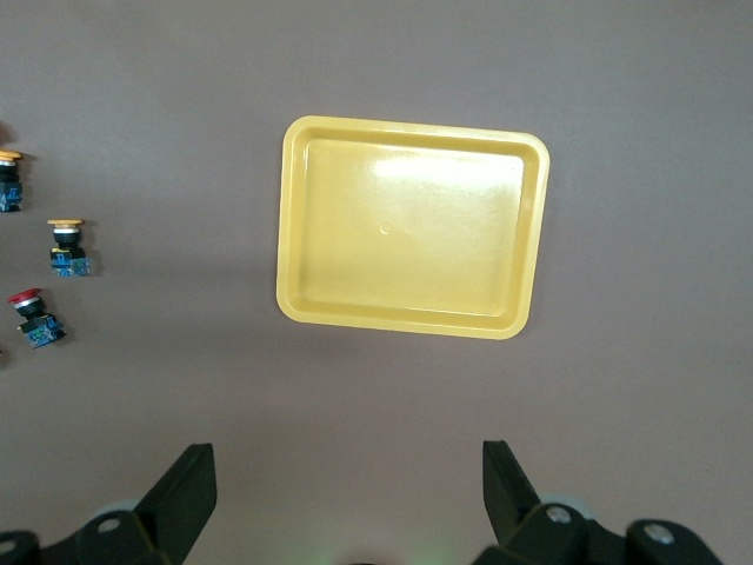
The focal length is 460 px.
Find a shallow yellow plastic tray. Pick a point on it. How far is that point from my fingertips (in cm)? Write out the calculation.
Where the fingertips would meet: pixel (349, 450), depth ~ 16.4 cm
Shallow yellow plastic tray: pixel (400, 319), depth ~ 60.8 cm
Ahead = object depth - fingertip depth = 60.8 - 16.4 = 44.4 cm
Right of the fingertips ~ 3.9 cm
Down from the fingertips ~ -1.3 cm
Total distance = sqrt(ahead**2 + right**2 + down**2) = sqrt(44.4**2 + 3.9**2 + (-1.3)**2) = 44.6 cm
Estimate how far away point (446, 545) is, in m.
0.682
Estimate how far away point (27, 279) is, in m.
0.642
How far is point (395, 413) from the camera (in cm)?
65.0
